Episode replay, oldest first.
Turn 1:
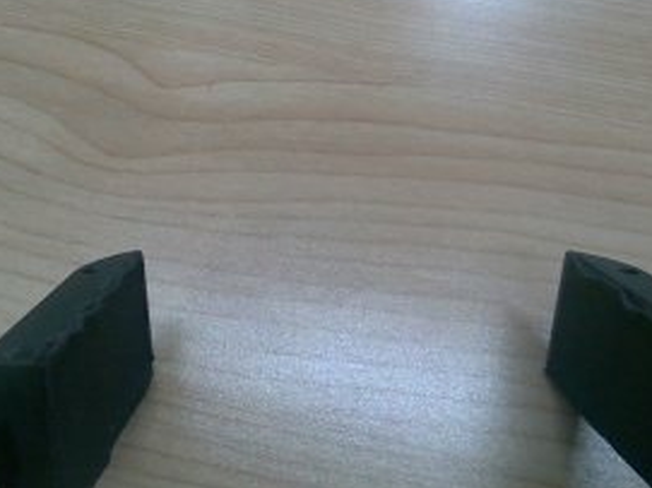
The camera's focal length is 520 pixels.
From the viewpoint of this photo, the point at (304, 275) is 11 cm away.
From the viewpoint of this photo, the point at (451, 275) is 11 cm away.
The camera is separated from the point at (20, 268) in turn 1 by 11 cm.
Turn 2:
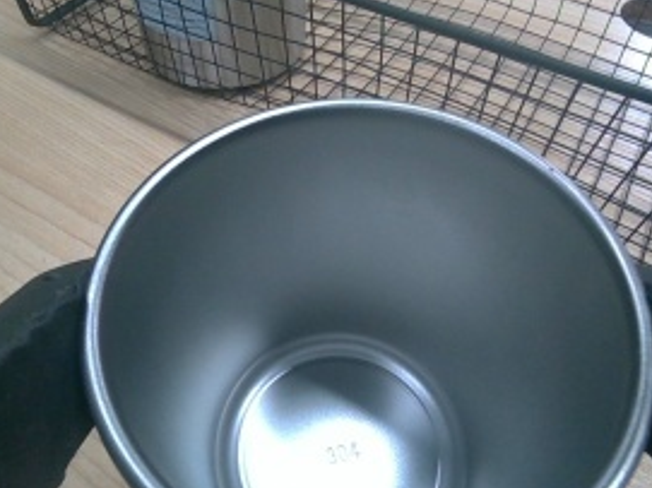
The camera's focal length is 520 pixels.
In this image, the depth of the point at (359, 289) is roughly 12 cm.
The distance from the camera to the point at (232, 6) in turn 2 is 23 cm.
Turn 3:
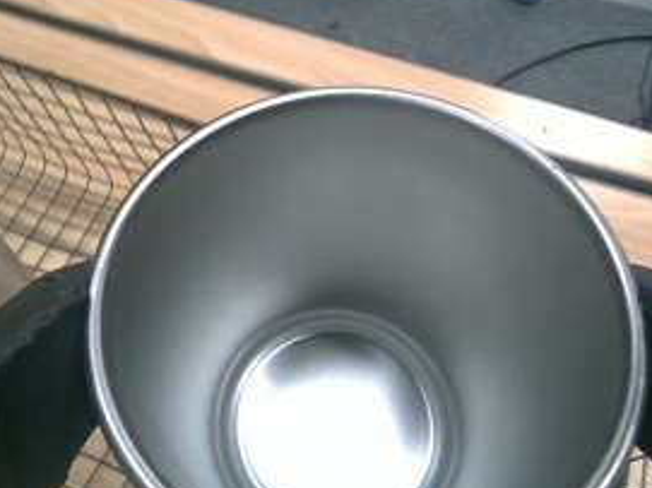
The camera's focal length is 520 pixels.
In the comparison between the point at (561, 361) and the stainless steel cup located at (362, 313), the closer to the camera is the point at (561, 361).
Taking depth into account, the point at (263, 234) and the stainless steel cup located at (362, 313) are 3 cm apart.
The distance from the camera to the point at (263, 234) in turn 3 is 10 cm.
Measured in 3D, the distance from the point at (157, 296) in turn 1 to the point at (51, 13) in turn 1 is 10 cm.
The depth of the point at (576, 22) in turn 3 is 133 cm.
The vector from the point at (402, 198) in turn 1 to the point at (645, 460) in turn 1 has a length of 7 cm.
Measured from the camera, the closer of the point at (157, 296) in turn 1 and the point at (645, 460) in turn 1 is the point at (645, 460) in turn 1.
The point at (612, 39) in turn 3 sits 130 cm from the camera.
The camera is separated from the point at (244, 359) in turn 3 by 12 cm.
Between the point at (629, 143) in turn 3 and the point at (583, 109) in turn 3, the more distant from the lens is the point at (583, 109) in turn 3.
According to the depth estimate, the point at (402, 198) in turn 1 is 12 cm from the camera.
